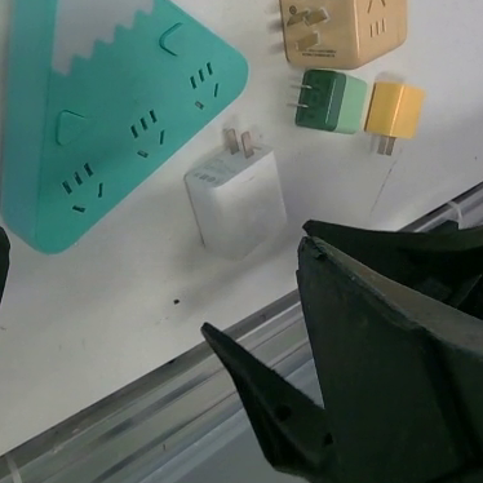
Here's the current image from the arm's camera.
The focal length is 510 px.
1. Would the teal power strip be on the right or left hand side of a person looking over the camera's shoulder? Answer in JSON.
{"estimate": "left"}
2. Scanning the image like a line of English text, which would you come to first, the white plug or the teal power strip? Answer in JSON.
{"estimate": "the teal power strip"}
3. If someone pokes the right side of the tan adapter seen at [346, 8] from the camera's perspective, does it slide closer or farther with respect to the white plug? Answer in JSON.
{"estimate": "closer"}
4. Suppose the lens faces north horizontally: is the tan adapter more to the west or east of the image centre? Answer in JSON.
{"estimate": "east"}
